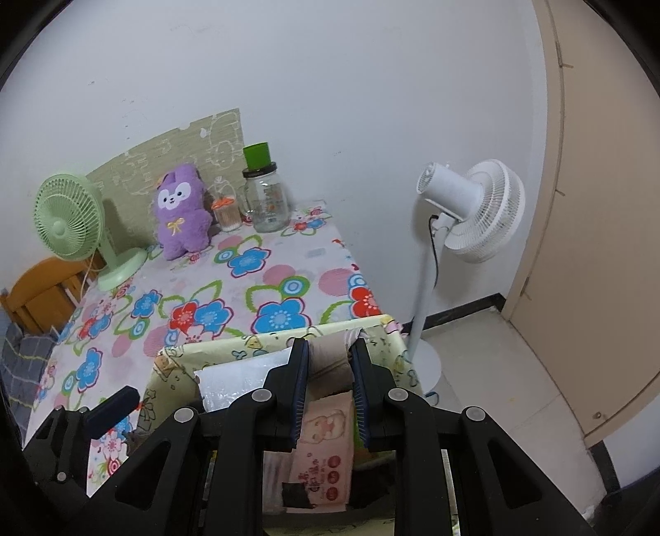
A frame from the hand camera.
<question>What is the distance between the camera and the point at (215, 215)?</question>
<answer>The camera is 54.0 cm from the point at (215, 215).</answer>
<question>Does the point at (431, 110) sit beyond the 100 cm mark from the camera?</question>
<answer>Nope.</answer>
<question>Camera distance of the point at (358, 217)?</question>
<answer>It's about 70.5 cm away.</answer>
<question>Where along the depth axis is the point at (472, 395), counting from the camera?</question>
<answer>Its depth is about 86.3 cm.</answer>
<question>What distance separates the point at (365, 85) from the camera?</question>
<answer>Maybe 48.2 cm.</answer>
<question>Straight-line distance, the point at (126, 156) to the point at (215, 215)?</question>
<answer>32.2 cm</answer>
